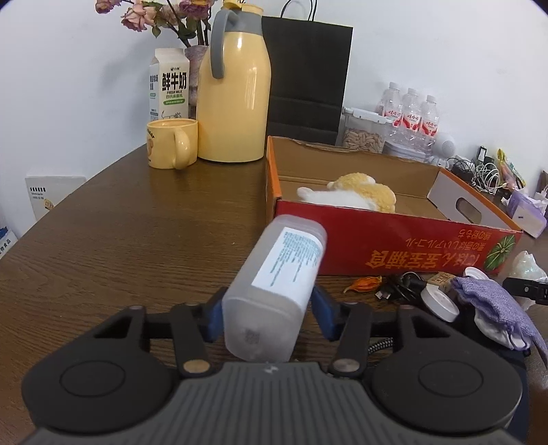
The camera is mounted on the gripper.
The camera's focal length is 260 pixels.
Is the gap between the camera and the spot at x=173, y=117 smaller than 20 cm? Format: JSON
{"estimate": false}

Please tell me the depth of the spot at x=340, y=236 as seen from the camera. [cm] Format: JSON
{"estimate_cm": 19.9}

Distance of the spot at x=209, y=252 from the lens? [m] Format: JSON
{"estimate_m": 0.240}

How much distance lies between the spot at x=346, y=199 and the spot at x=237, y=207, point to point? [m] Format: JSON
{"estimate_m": 0.137}

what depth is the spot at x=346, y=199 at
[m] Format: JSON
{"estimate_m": 0.252}

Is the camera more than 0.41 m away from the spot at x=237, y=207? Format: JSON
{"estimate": false}

